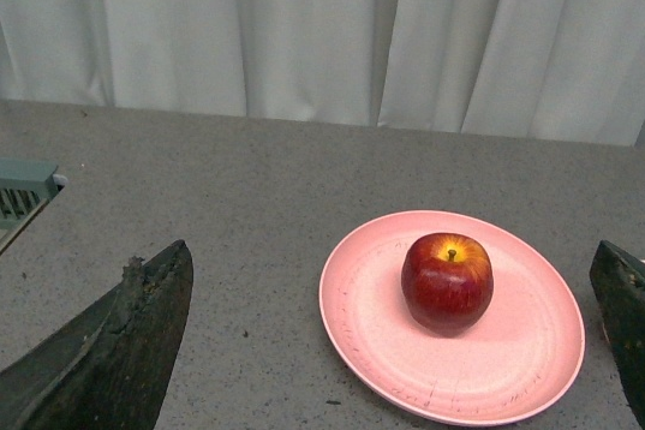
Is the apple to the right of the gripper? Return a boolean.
True
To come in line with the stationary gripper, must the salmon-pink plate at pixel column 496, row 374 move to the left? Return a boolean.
True
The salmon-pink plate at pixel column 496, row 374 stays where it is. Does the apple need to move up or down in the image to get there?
Down
